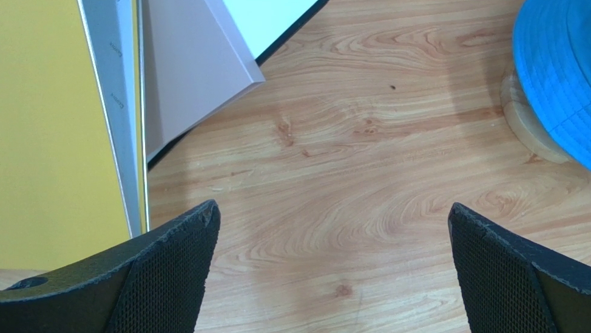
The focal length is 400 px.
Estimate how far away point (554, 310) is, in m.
0.078
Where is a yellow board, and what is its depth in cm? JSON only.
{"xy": [31, 195], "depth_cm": 28.4}
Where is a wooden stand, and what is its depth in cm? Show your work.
Position in the image: (525, 124)
Opposite edges: (502, 80), (551, 161)
Span in the image = √((551 − 502)² + (161 − 80)²) = 95 px
Actual span ≈ 10.7 cm
Distance = focal length × actual span ÷ span in the image = 400 × 10.7 ÷ 95 = 45.1 cm
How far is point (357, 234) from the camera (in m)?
0.401
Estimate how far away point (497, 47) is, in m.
0.483
